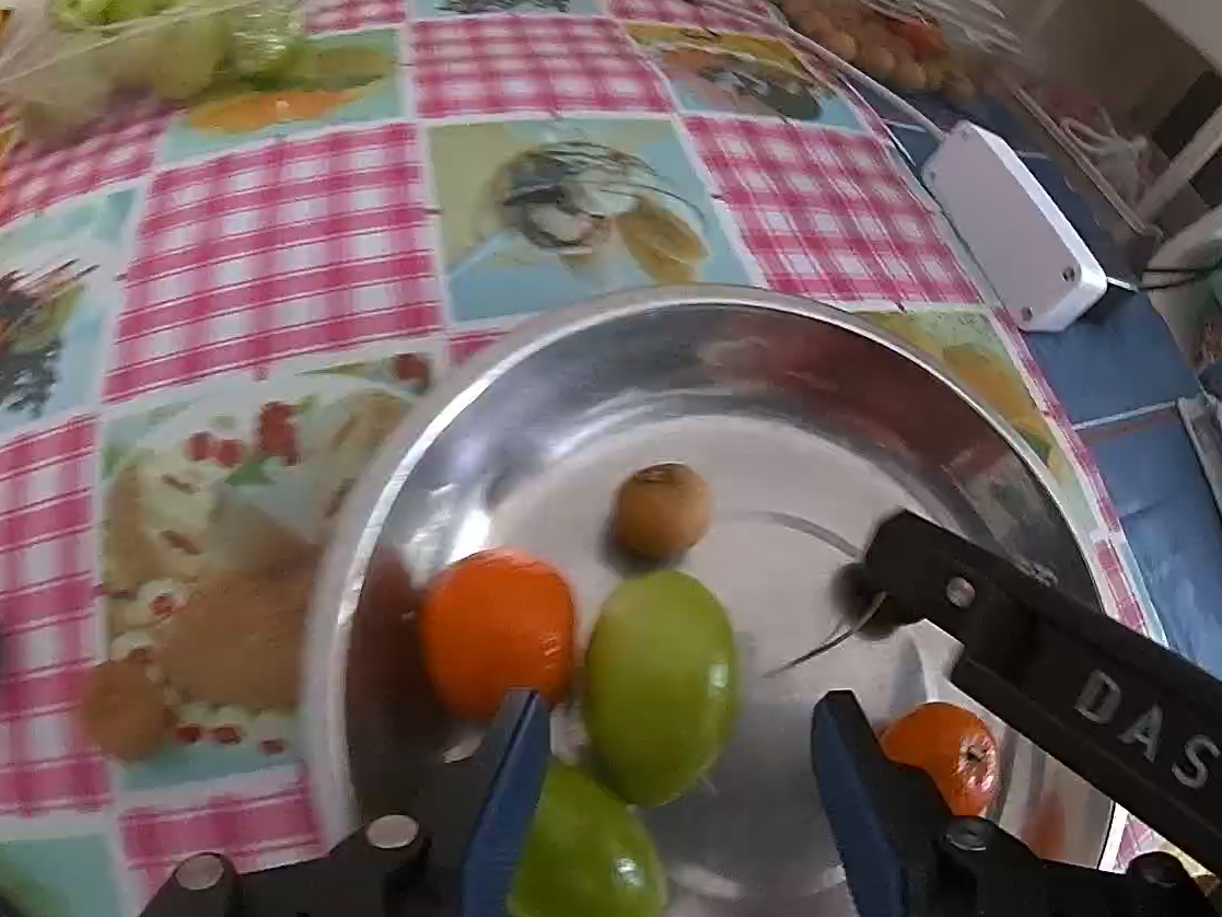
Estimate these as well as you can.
The green mango @ [659, 672] is approximately 3 cm in width.
At its longest, the green mango @ [659, 672] measures roughly 5 cm.
